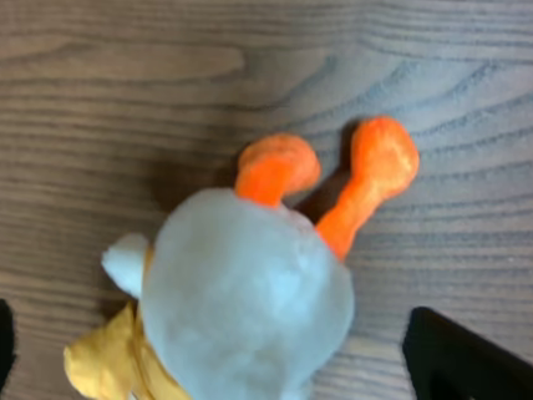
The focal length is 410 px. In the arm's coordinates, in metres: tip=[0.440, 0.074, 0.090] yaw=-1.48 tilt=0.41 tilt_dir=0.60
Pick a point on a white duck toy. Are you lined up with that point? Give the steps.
White duck toy: pixel (233, 330)
Going straight down, the gripper lands at: (228, 279)
Gap right in the image: about 0.003 m
Gap up in the image: about -0.015 m
Image right, in the arm's axes = (cos(yaw), sin(yaw)) = (cos(-1.48), sin(-1.48)) = (0.091, -0.996)
Image up, in the arm's axes = (-sin(yaw), cos(yaw)) = (0.996, 0.091)
Move = gap right * image right + gap up * image up = 0.003 * (0.091, -0.996) + (-0.015) * (0.996, 0.091) = (-0.015, -0.004) m
Goal = tip + move = (0.440, 0.074) + (-0.015, -0.004) = (0.425, 0.070) m
Length of the move = sqrt((-0.015)^2 + (-0.004)^2) = 0.016 m
Lined up (within 0.02 m)? 0.016 < 0.02, so yes
